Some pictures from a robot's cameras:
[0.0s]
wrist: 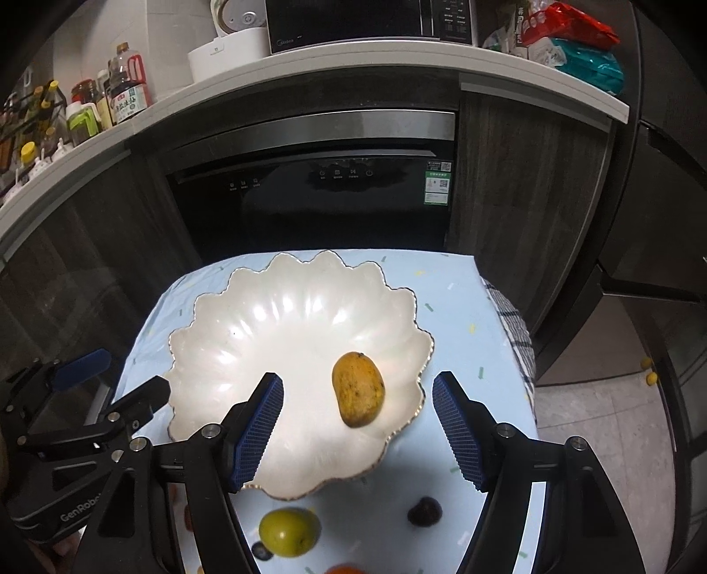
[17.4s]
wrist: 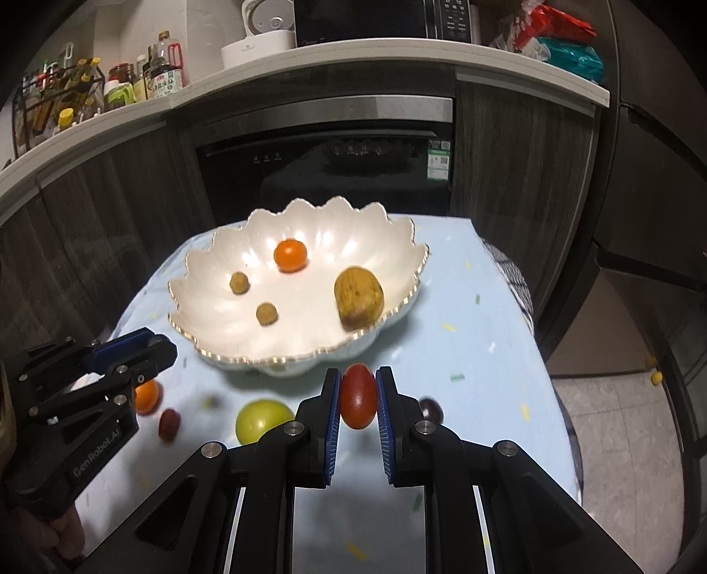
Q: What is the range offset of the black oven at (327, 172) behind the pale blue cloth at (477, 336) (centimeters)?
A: About 26.4 cm
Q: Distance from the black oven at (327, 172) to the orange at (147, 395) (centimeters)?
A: About 50.7 cm
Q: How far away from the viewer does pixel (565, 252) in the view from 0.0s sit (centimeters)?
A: About 47.1 cm
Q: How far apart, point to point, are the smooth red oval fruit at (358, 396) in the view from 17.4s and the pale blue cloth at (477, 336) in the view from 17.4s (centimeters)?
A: About 19.5 cm
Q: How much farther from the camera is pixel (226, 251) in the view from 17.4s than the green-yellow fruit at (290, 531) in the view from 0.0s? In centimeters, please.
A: 18.5 cm
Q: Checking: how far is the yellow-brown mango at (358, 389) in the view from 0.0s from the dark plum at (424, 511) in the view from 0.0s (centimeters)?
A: About 12.8 cm
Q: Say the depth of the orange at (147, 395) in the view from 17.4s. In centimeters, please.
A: About 19.5 cm
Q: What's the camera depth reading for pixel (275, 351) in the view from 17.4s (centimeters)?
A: About 25.4 cm
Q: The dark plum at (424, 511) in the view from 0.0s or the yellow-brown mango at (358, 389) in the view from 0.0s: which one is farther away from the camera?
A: The yellow-brown mango
